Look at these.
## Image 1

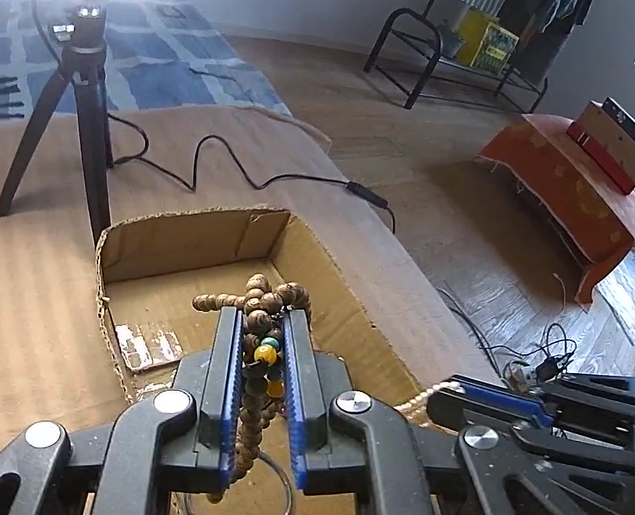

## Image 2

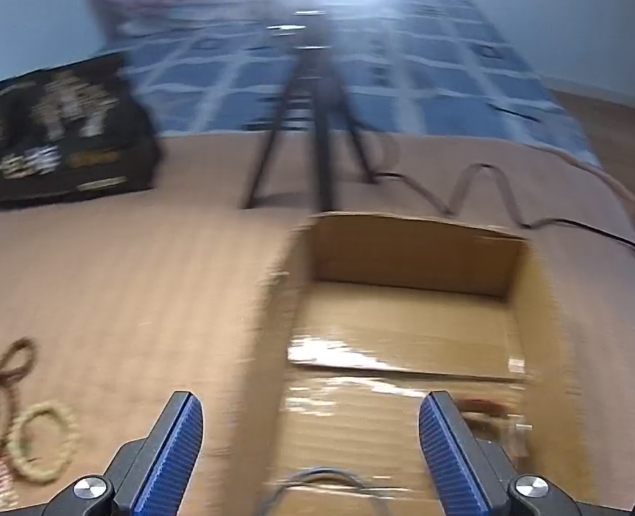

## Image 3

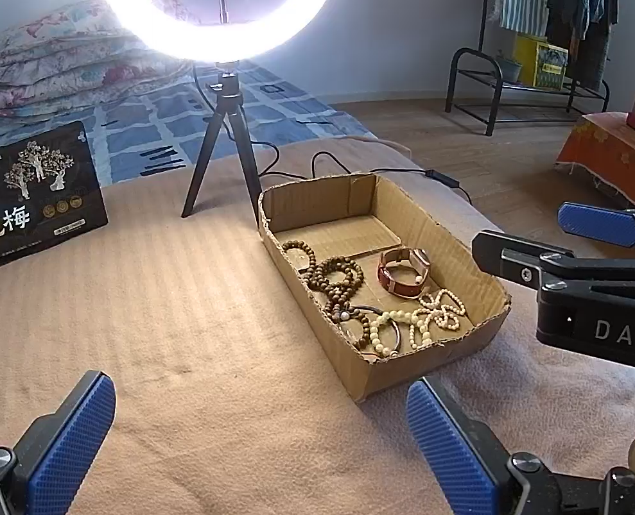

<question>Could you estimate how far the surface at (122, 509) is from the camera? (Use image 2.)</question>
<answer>2.6 inches</answer>
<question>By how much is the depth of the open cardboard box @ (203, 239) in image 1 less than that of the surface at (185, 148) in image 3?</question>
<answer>15.8 inches</answer>
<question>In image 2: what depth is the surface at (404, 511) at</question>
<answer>8.5 inches</answer>
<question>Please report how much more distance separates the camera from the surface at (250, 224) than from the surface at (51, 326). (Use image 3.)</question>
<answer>6.5 inches</answer>
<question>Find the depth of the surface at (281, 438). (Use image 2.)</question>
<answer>10.0 inches</answer>
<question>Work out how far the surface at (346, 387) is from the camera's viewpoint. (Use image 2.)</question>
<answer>10.9 inches</answer>
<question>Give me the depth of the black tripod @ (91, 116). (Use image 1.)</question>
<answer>9.7 inches</answer>
